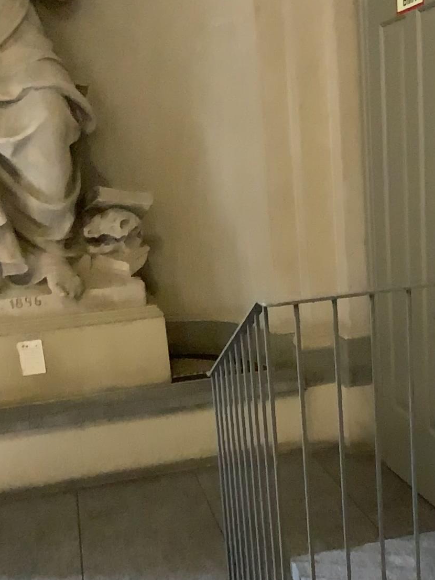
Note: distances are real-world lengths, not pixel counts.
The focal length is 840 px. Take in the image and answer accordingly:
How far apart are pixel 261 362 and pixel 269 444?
0.24 meters

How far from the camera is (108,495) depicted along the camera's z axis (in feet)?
15.6

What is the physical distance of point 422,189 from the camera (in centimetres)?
396

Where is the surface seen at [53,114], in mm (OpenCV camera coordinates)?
(-907, -967, 4789)

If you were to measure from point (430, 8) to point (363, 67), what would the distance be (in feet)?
2.73

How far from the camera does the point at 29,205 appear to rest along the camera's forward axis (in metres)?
4.84

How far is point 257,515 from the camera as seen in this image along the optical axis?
2487 mm

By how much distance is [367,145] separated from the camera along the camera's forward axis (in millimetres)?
4531

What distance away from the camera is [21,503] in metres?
4.76

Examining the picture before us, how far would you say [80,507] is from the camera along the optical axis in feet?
15.2

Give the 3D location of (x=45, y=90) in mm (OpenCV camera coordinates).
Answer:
(-946, -1092, 4777)

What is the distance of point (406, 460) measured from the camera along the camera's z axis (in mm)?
4390

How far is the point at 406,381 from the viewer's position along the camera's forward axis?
433 centimetres

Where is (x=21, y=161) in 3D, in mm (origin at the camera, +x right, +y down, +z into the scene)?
(-1064, -695, 4701)
